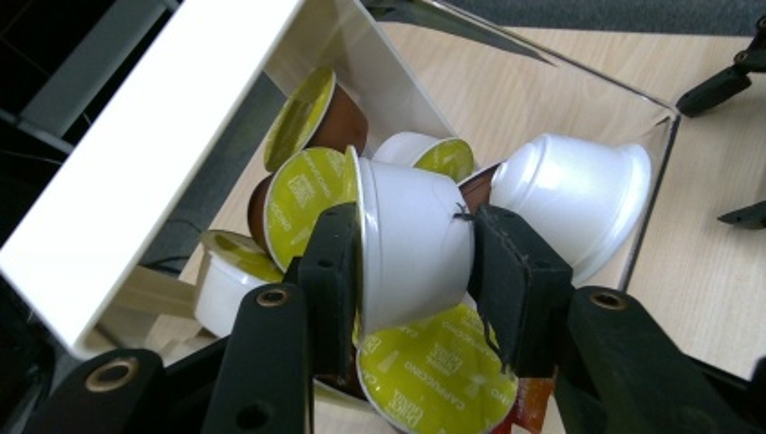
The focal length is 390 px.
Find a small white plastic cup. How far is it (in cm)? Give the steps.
Position in the image: (569, 183)
Edge pixels: (531, 141), (627, 234)
Apparent size = √((627 − 531)² + (234 − 141)²) = 134 px
Physical size ≈ 4.0 cm
Depth = focal length × physical size / apparent size = 390 × 4.0 / 134 = 11.6 cm
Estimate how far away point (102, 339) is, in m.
0.103
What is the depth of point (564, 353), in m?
0.075
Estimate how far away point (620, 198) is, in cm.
11.3
